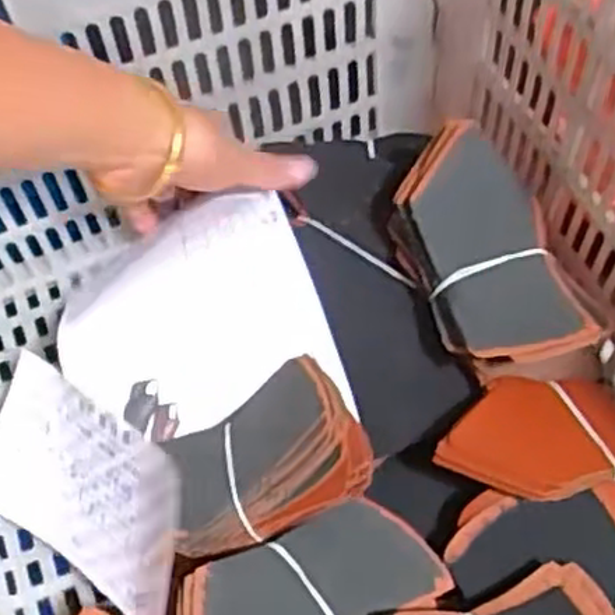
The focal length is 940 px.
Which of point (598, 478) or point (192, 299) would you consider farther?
point (192, 299)

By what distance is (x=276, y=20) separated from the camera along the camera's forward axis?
57.0cm

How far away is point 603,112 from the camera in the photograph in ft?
1.688

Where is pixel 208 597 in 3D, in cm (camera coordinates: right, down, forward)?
(-4.6, 13.6, 43.2)

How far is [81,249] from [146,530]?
0.267 m

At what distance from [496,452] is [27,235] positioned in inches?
13.14

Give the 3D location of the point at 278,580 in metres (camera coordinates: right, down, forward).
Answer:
(-0.014, 0.135, 0.456)

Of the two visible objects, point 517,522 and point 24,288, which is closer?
point 517,522

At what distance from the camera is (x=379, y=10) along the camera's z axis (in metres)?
0.599

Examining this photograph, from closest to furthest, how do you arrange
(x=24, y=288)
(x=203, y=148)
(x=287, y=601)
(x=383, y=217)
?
(x=287, y=601)
(x=203, y=148)
(x=383, y=217)
(x=24, y=288)

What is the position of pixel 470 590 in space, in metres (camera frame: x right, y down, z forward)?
(0.082, 0.143, 0.467)

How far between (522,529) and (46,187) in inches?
13.95

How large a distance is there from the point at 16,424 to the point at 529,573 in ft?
1.005

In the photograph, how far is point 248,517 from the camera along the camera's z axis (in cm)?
47.9

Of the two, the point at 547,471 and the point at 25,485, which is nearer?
the point at 547,471

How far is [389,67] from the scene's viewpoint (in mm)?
639

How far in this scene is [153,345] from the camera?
0.535m

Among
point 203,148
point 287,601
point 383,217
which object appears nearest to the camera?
point 287,601

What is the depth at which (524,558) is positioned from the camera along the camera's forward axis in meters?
0.473

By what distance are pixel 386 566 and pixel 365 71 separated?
333mm

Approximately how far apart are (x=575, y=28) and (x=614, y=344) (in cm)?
18.4

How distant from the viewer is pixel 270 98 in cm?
61.6

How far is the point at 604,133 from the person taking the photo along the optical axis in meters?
0.520
